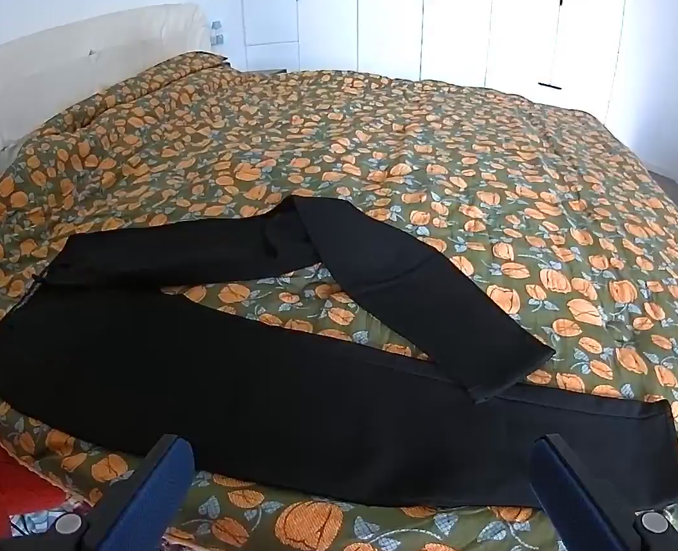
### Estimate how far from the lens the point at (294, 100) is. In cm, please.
~139 cm.

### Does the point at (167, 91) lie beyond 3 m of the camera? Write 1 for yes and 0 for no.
0

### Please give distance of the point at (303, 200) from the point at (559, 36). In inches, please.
~90 in.

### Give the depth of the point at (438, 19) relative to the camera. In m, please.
~1.93 m.

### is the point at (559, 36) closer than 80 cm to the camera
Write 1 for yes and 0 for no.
0

